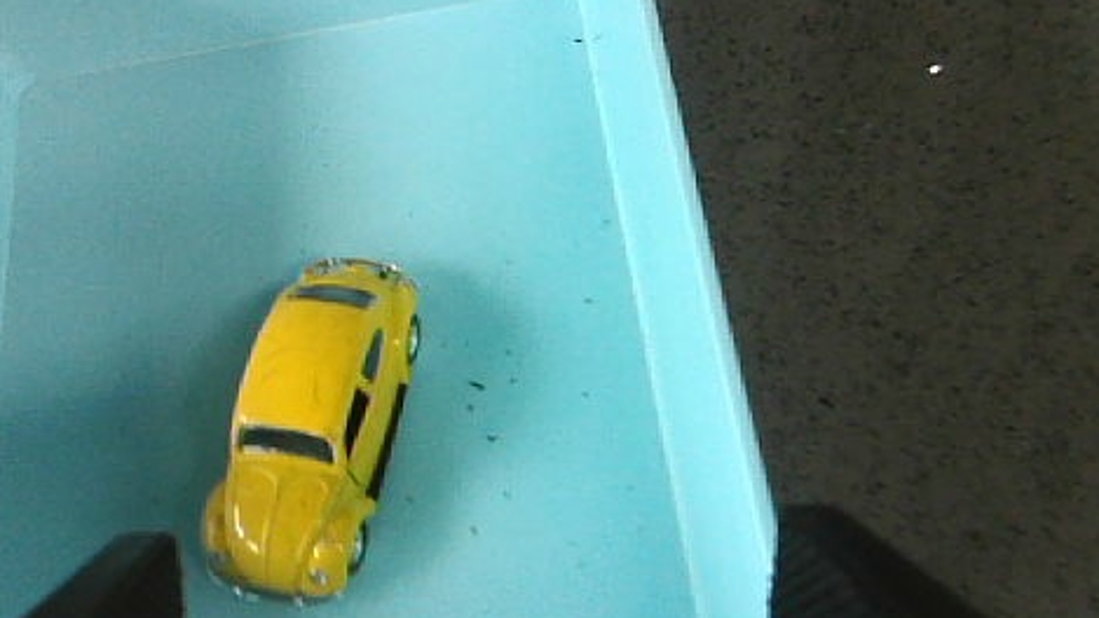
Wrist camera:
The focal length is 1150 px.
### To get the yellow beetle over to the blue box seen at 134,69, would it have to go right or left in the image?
Left.

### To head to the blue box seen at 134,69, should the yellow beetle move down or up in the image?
Up.

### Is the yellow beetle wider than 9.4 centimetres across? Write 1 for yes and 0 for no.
0

